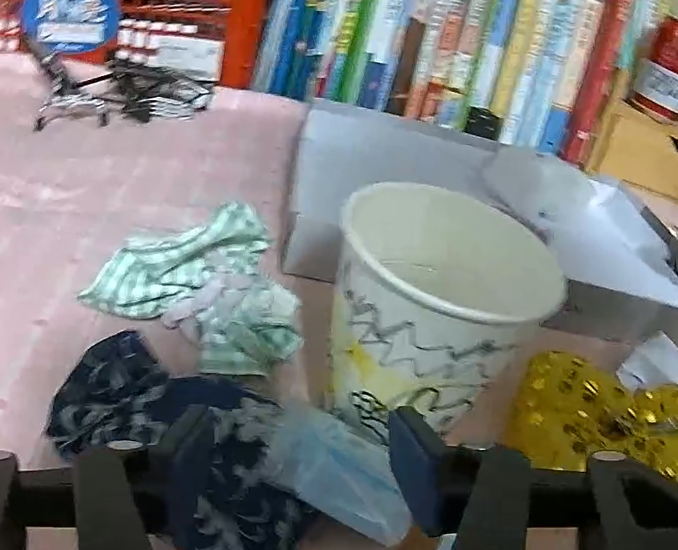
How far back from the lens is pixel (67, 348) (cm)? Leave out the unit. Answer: 22.9
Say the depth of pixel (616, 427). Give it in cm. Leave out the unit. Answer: 21.8
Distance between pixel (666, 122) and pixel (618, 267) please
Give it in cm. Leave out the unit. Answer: 28.2
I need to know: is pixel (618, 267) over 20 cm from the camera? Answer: yes
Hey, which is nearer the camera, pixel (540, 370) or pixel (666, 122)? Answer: pixel (540, 370)
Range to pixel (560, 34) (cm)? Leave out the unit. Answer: 58.0
